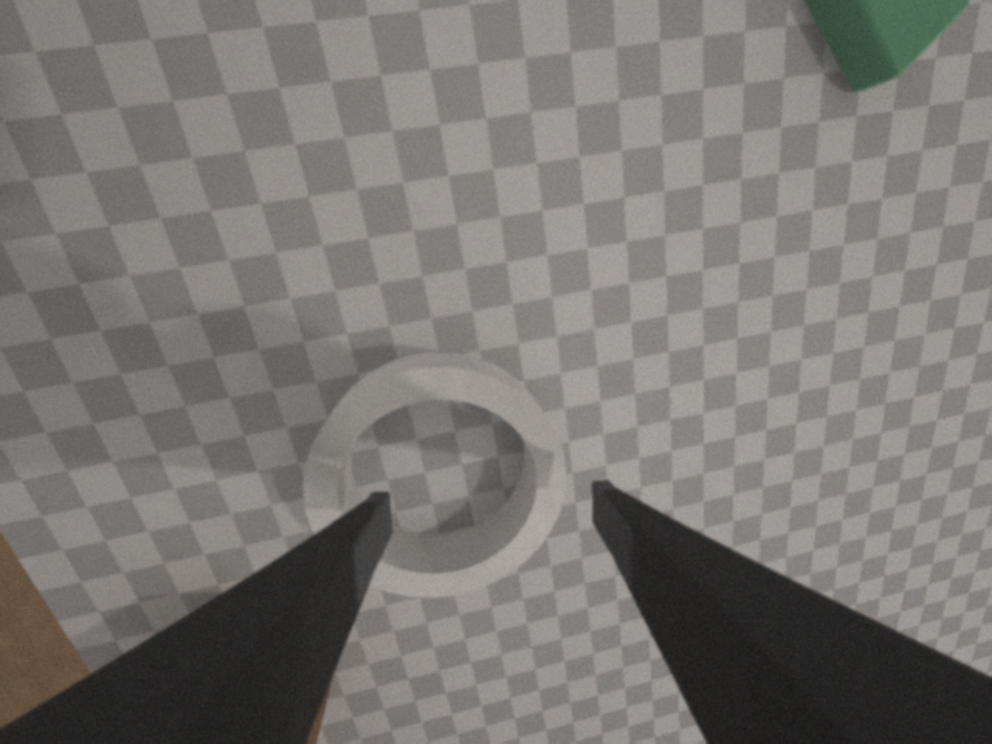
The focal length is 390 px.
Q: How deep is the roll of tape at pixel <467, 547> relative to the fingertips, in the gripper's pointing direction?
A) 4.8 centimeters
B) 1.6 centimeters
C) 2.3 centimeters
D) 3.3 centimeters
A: D
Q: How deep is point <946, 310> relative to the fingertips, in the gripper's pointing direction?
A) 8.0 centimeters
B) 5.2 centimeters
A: B
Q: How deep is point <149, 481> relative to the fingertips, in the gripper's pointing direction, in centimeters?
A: 2.4 centimeters
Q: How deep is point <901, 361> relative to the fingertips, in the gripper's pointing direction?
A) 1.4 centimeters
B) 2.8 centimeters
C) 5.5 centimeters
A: C
